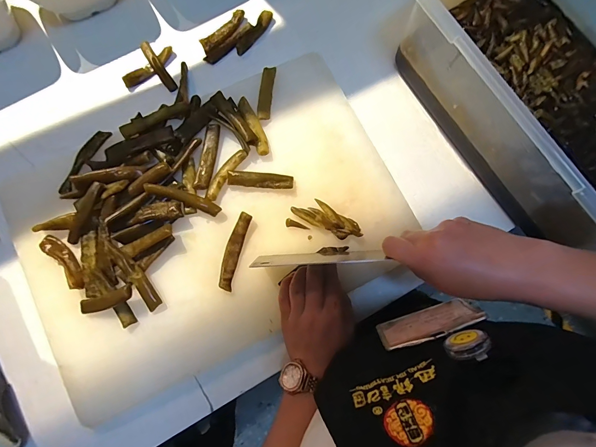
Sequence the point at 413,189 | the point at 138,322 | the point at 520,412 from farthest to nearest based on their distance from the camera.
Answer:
the point at 413,189 → the point at 138,322 → the point at 520,412

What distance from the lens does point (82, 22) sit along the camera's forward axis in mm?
474

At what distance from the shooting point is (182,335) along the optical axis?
1.257 ft

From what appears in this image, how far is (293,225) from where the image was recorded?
1.338 ft

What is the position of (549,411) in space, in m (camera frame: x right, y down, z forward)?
(0.143, 0.107, 0.180)

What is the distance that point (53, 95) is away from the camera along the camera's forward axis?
459 mm

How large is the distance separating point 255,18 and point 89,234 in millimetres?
387

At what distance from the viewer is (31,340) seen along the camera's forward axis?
394 mm

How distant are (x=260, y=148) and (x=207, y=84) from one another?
14.5cm

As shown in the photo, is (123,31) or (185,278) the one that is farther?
(123,31)

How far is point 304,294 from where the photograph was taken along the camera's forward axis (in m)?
0.350

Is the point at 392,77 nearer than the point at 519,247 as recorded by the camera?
No

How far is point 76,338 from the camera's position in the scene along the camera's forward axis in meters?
0.370

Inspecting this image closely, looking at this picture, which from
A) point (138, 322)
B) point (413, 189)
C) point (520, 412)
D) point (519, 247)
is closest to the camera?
point (520, 412)

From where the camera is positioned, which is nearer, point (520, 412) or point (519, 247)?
point (520, 412)

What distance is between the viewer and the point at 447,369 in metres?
0.231

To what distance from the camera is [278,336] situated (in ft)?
1.265

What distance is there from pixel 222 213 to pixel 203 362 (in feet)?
0.602

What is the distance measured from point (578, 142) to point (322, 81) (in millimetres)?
362

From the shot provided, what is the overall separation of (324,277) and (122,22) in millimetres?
488

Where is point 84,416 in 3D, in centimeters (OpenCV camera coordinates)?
(-24.7, 22.2, 36.5)

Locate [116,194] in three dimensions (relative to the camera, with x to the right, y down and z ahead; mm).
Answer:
(-220, -35, 384)

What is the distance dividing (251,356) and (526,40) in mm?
576
